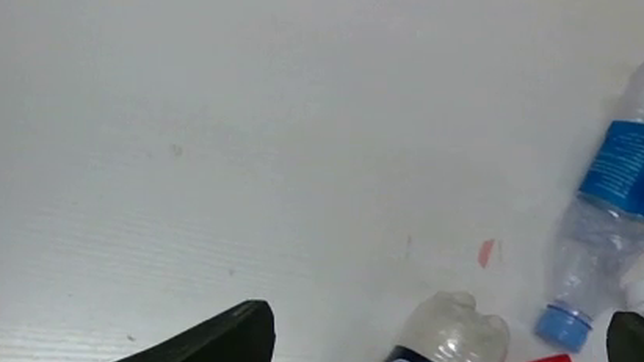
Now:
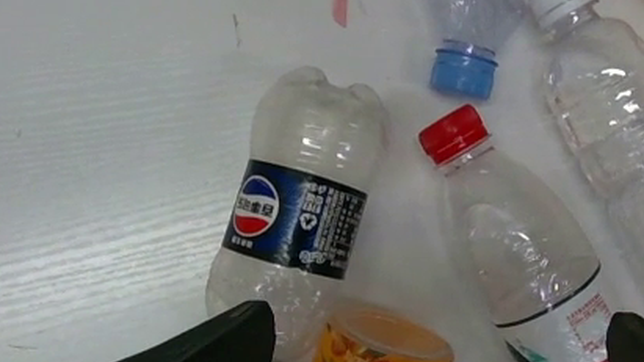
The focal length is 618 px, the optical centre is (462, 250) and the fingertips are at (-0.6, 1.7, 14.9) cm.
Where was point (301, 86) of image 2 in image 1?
[455, 304]
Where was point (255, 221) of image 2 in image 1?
out of view
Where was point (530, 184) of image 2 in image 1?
out of view
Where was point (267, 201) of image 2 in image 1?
out of view
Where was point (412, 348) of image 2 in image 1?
out of view
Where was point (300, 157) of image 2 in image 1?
[441, 355]
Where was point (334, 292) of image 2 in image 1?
out of view
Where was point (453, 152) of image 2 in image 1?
out of view
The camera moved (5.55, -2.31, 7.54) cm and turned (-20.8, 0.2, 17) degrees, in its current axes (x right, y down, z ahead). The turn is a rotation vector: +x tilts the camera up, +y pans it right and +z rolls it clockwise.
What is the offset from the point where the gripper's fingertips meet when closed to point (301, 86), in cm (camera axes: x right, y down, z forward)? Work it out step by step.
In image 1: (455, 304)
Lens distortion: small
Corrected for the turn = (455, 304) rotated by (20.8, -0.2, -17) degrees = (435, 79)
Parallax in x = 435 - 301 = 134 px
Pixels from centre = 435 - 462 = -27 px
Depth = (focal length · move right - pixels from centre · move ahead) / parallax = (618 · 5.55 - (-27) · 7.54) / 134 = (3429.9 - (-203.58)) / 134 = 3633.48 / 134 = 27.1 cm
Right of the camera = (x - centre x) · depth / focal length = (301 - 462) · 27.1 / 618 = -7.1 cm
Down from the camera = (y - centre y) · depth / focal length = (86 - 250) · 27.1 / 618 = -7.2 cm
From the fingertips = (right, down, depth) - fingertips = (-7.1, -7.2, 27.1) - (-0.6, 1.7, 14.9) = (-6.5, -8.9, 12.2) cm
Would the fingertips close on that exact spot? no
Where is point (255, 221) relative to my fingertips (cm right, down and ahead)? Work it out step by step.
In image 1: out of view, so can't triangulate
Depth by eye ≈ 25.6 cm
Right of the camera = (x - centre x) · depth / focal length = (255 - 462) · 25.6 / 618 = -8.6 cm
Down from the camera = (y - centre y) · depth / focal length = (221 - 250) · 25.6 / 618 = -1.2 cm
From the fingertips = (right, down, depth) - fingertips = (-8.6, -1.2, 25.6) - (-0.6, 1.7, 14.9) = (-8.0, -2.9, 10.7) cm
Would the fingertips close on that exact spot? no
